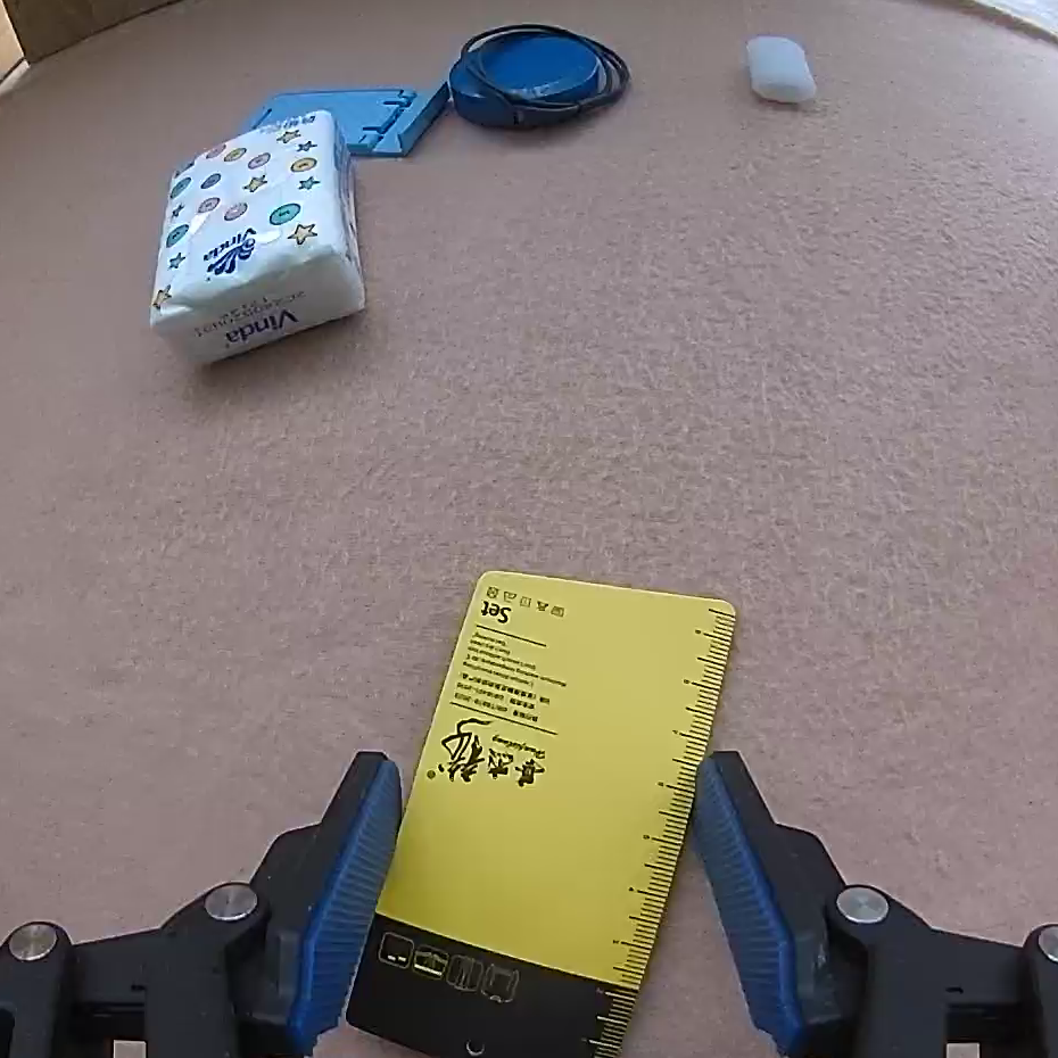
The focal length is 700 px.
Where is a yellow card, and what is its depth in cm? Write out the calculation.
Position in the image: (564, 766)
Edges: (410, 784), (678, 858)
Apparent size = √((678 - 410)² + (858 - 784)²) = 278 px
True size ≈ 4.8 cm
Depth = focal length × true size / apparent size = 700 × 4.8 / 278 = 12.1 cm
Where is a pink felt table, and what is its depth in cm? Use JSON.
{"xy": [883, 481], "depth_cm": 14.1}
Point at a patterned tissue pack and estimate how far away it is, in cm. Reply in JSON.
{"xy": [257, 254], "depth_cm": 14.5}
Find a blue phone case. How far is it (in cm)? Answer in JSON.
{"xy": [371, 123], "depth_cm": 19.3}
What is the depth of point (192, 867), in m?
0.13
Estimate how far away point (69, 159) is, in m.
0.23
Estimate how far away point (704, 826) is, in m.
0.11
